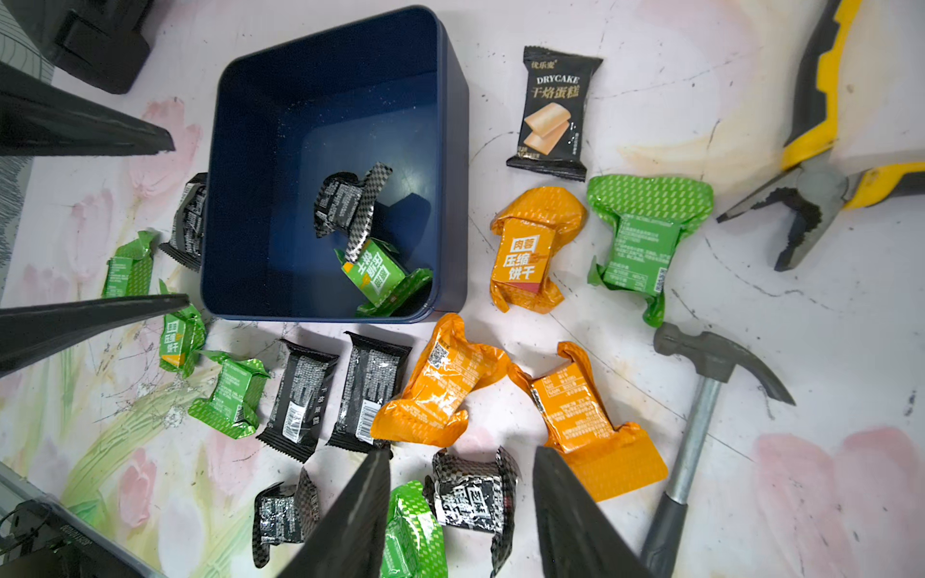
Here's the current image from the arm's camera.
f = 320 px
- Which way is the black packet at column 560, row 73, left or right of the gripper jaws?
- Right
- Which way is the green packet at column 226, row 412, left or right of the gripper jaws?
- Left
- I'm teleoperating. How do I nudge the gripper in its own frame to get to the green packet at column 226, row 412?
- Left by 19.3 cm, down by 12.1 cm, forward by 13.2 cm
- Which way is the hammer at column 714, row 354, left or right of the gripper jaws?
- Right
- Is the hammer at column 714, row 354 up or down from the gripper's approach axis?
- Down
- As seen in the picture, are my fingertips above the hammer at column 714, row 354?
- No
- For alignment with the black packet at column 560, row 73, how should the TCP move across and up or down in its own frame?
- Right by 6.7 cm, up by 10.9 cm
